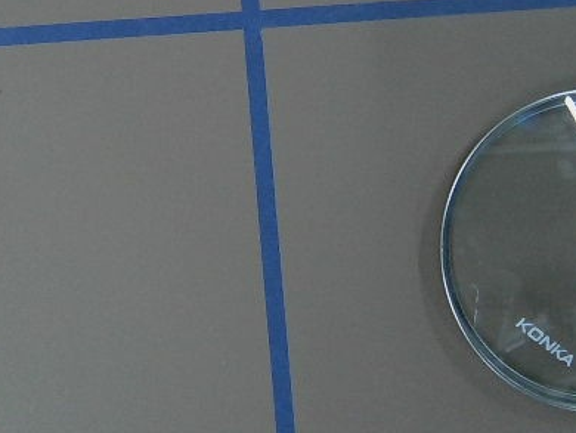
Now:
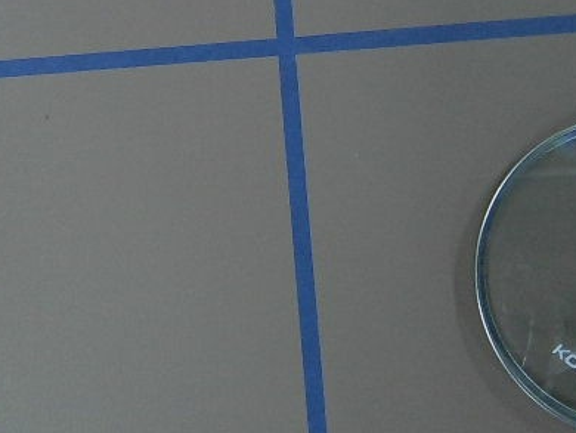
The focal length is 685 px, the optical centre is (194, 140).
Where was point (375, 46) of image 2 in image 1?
[341, 21]
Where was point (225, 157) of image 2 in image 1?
[189, 134]
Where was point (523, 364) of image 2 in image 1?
[486, 338]
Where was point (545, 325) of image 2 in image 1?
[507, 299]
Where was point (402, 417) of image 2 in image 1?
[368, 395]
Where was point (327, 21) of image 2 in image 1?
out of view
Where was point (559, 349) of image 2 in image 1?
[521, 323]
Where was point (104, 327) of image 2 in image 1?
[62, 312]
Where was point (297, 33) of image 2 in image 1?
[262, 6]
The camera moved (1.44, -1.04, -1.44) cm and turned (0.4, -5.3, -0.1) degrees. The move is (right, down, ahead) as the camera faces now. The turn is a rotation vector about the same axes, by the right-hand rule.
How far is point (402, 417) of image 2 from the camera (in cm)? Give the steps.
Match in image 1: (368, 395)
Lens distortion: small
Without the rotation = (368, 395) rotated by (-0.4, 5.3, 0.1) degrees = (437, 408)
Parallax in x = 437 - 402 = 35 px
Pixels from centre = 437 - 194 = 243 px
Depth = (focal length · move right - pixels from centre · move ahead) / parallax = (685 · 1.44 - 243 · (-1.44)) / 35 = (986.4 - (-349.92)) / 35 = 1336.32 / 35 = 38.2 cm
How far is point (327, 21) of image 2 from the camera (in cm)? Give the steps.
Match in image 1: out of view, so can't triangulate
Depth ≈ 39.6 cm
